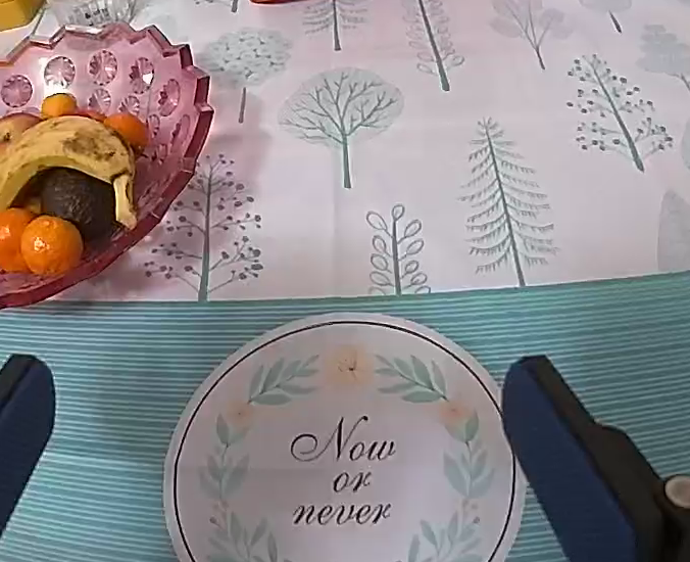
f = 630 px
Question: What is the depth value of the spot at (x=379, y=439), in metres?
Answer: ~0.35 m.

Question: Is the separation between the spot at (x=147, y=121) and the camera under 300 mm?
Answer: No.

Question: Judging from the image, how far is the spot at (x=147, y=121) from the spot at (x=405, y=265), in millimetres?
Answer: ~231 mm.

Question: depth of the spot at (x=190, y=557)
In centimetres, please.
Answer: ~32 cm.

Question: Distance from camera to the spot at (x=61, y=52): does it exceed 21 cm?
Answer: Yes.

